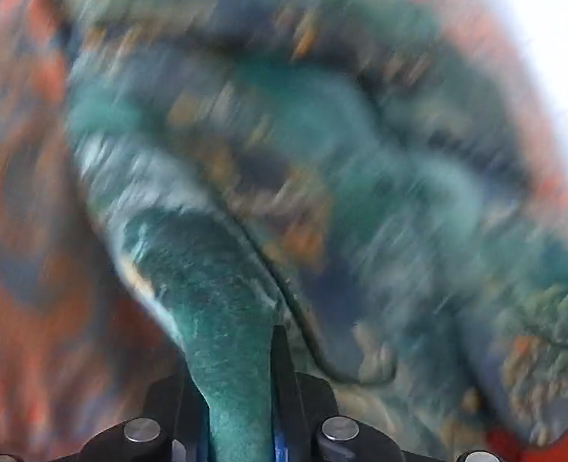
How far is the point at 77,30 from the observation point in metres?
0.20

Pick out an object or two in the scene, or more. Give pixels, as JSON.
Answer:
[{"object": "teal patterned garment", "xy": [278, 114]}]

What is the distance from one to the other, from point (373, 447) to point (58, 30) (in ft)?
0.77

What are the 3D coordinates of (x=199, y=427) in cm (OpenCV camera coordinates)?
(-1.5, 3.6, 7.8)

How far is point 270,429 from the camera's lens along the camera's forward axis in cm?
8.1

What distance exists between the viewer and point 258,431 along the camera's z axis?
0.08 metres

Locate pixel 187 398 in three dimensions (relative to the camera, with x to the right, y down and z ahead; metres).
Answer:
(-0.018, 0.032, 0.084)

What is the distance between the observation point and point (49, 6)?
0.21m

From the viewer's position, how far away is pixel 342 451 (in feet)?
0.24

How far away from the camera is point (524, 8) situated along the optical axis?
5.925 ft

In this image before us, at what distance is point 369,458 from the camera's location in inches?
2.77

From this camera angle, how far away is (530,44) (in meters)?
1.78
